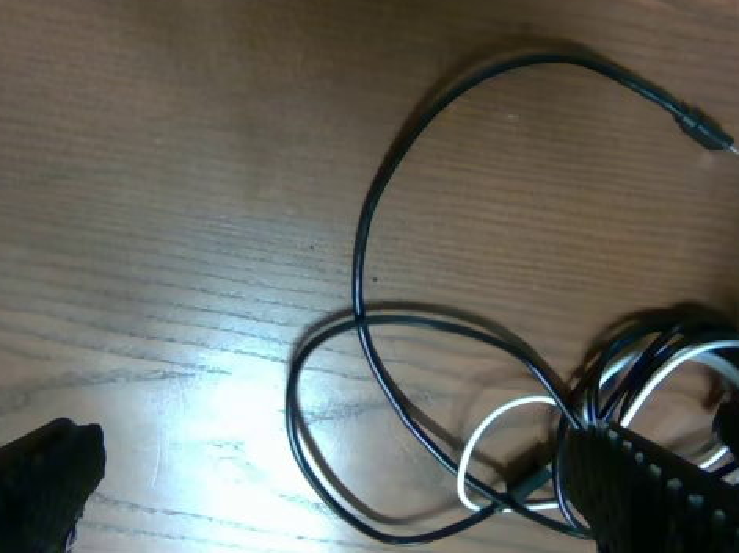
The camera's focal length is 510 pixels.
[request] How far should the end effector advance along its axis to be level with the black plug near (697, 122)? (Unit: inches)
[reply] Close to 6.1 inches.
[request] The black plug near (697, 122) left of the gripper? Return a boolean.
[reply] false
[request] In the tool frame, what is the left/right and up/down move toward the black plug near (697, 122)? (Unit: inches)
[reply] Move the gripper 6.2 inches right and 1.3 inches up.
